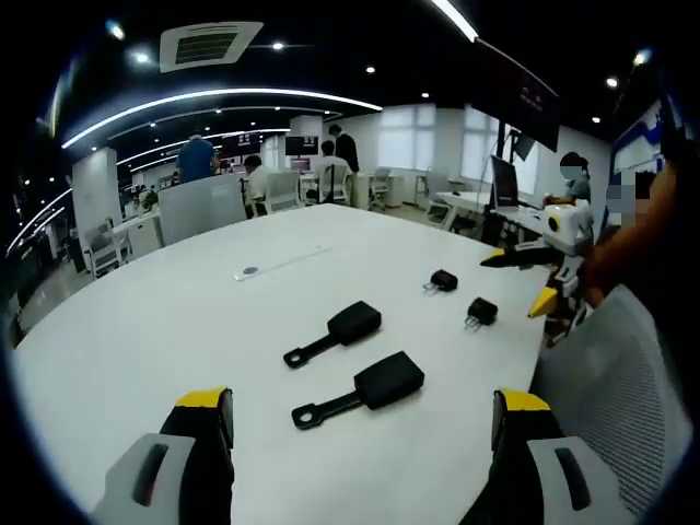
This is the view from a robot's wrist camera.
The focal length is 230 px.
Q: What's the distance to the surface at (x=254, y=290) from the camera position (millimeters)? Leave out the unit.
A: 448
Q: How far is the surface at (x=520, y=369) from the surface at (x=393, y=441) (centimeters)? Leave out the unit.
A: 22.3
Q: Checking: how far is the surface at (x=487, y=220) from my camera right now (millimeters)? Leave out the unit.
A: 1018
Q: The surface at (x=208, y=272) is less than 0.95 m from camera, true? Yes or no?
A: Yes.
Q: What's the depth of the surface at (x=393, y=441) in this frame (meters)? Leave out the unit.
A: 0.200
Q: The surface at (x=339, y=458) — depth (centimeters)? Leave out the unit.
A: 18.1
